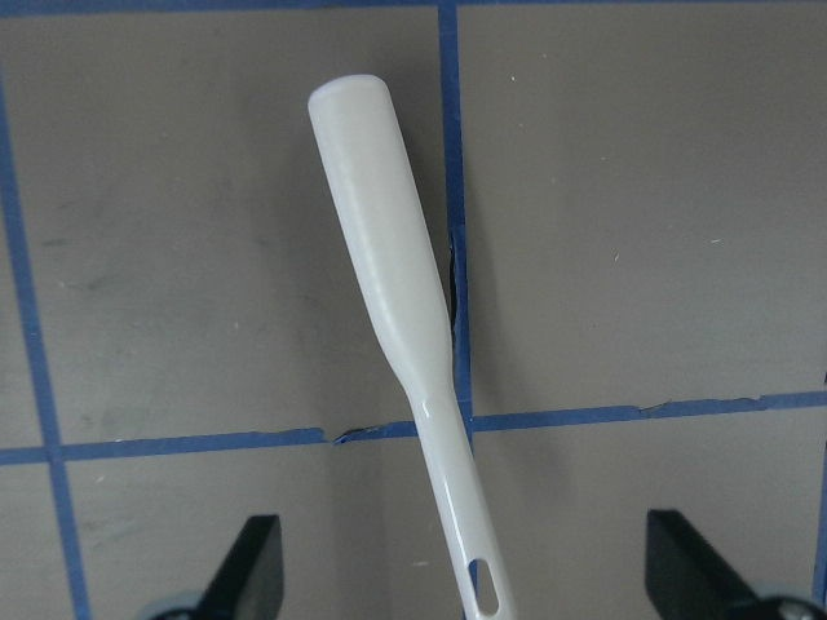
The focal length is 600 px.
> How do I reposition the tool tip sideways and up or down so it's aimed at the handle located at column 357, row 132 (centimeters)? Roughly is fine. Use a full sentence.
The gripper is lined up with the handle located at column 357, row 132 once it moves 4 cm to the left and 13 cm up.
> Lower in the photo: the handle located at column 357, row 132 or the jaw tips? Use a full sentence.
The jaw tips are lower in the photo.
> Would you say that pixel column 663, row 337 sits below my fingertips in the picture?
No.
